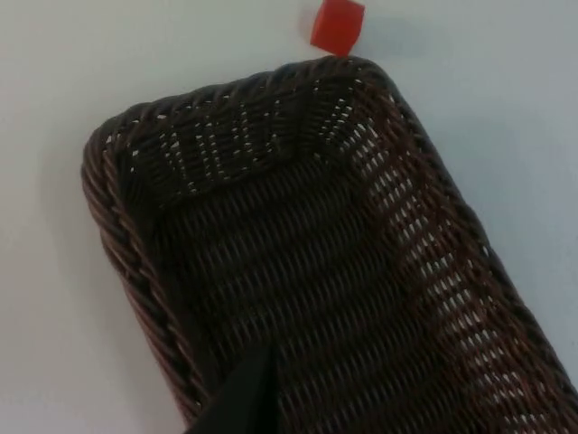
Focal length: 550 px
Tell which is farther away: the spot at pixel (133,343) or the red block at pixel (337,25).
That would be the red block at pixel (337,25).
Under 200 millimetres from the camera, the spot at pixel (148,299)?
No.
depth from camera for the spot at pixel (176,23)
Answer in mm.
I'd say 383 millimetres.
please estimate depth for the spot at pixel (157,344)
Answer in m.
I'd estimate 0.243 metres.
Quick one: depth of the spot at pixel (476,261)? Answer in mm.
It's about 318 millimetres away.
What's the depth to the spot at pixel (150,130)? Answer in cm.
28.3 centimetres, roughly.
